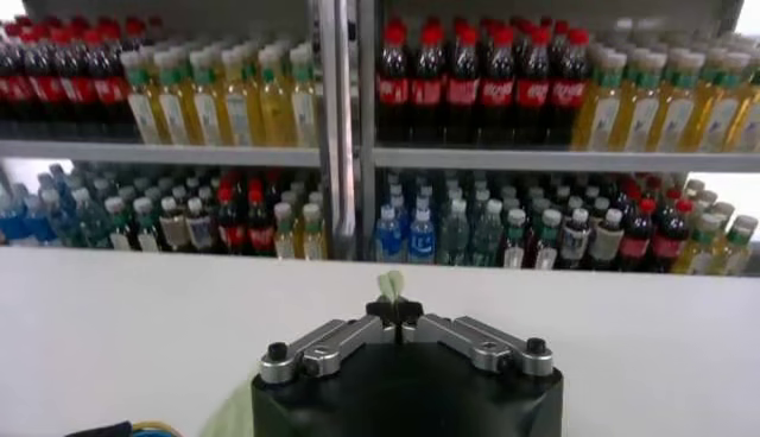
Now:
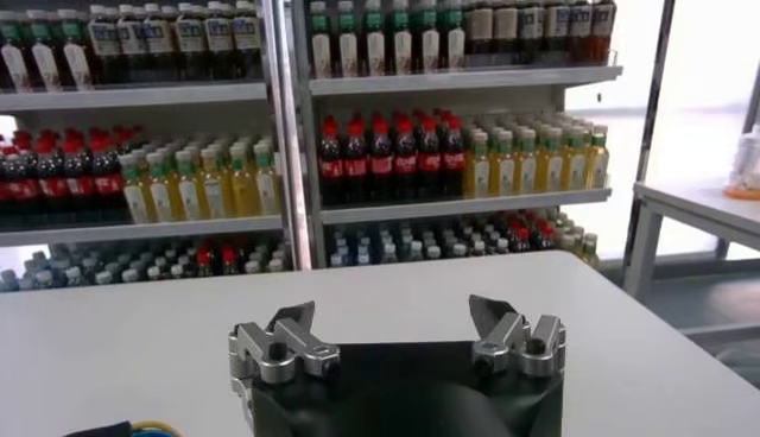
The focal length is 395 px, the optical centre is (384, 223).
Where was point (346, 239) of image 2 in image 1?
[402, 186]
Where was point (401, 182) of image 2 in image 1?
[487, 118]
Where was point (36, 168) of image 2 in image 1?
[24, 62]
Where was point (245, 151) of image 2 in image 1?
[278, 58]
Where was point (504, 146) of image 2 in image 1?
[647, 77]
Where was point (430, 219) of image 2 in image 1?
[516, 172]
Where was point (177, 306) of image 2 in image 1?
[103, 318]
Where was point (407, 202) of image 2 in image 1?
[491, 147]
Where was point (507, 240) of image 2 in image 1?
[620, 212]
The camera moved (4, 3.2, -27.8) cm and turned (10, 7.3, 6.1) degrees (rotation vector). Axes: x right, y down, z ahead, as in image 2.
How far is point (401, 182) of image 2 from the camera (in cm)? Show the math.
Match in image 1: (487, 118)
Lens distortion: small
Corrected for the turn = (487, 118) rotated by (-10, -7.3, -6.1) degrees = (425, 184)
Disparity in x = 425 - 401 = 24 px
Pixels from centre = 425 - 384 = 41 px
Depth = (focal length * move right - pixels from centre * move ahead) / disparity = (395 * 4 - 41 * (-27.8)) / 24 = (1580 - (-1139.8)) / 24 = 2719.8 / 24 = 113.3 cm
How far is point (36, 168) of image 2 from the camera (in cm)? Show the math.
Match in image 1: (24, 62)
Lens distortion: small
Corrected for the turn = (24, 62) rotated by (-10, -7.3, -6.1) degrees = (-72, 166)
Disparity in x = -72 - 36 = -108 px
Pixels from centre = -72 - 384 = -456 px
Depth = (focal length * move right - pixels from centre * move ahead) / disparity = (395 * 4 - (-456) * (-27.8)) / (-108) = (1580 - 12676.8) / (-108) = -11096.8 / (-108) = 102.7 cm
